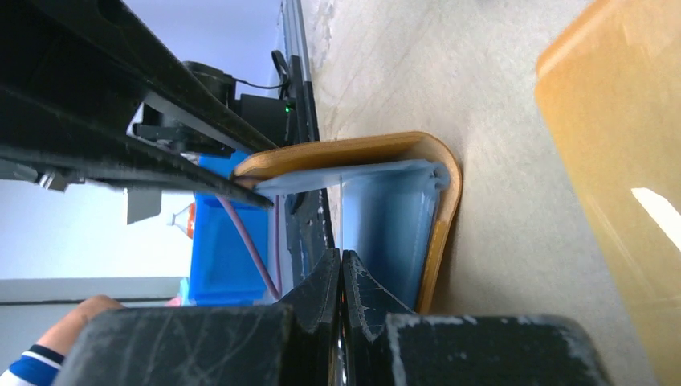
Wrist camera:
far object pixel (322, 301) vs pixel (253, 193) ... Pixel (253, 193).
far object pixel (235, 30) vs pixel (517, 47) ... Pixel (235, 30).
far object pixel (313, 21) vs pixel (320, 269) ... Pixel (313, 21).
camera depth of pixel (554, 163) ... 9.5 cm.
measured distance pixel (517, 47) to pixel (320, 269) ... 9.4 cm.
